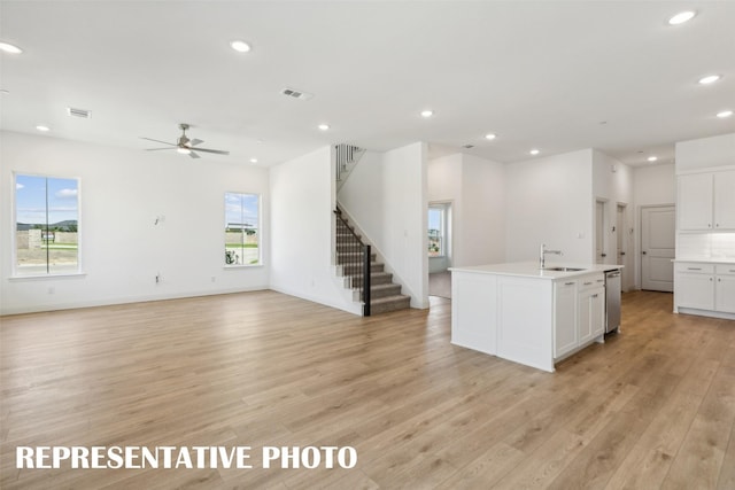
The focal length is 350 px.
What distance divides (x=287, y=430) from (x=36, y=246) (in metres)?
6.73

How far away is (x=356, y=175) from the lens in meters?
7.78

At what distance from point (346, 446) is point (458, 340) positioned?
238 cm

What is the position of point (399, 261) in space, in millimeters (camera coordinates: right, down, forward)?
(622, 317, 6828)

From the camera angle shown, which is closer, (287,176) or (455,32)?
(455,32)

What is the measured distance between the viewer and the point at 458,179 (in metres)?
7.32

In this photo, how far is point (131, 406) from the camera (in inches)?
109

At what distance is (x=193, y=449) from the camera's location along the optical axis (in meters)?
2.21

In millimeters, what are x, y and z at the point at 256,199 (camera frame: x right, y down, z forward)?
(-2821, -1169, 8828)

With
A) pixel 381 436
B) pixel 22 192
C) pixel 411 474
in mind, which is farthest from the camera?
pixel 22 192

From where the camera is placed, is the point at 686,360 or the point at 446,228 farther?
the point at 446,228

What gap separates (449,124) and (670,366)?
3.99m

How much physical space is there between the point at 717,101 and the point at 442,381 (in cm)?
490

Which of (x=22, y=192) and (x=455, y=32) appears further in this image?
(x=22, y=192)

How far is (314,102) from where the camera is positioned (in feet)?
14.5

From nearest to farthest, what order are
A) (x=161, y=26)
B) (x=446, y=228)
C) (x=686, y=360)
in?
(x=161, y=26) < (x=686, y=360) < (x=446, y=228)

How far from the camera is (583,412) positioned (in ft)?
8.65

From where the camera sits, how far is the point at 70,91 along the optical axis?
407 centimetres

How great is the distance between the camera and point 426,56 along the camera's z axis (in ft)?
10.7

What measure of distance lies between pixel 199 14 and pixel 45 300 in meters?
6.38

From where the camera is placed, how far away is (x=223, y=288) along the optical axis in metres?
8.21

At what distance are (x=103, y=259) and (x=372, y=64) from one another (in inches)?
255

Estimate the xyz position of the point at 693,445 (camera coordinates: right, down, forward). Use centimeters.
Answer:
(210, 130, 224)
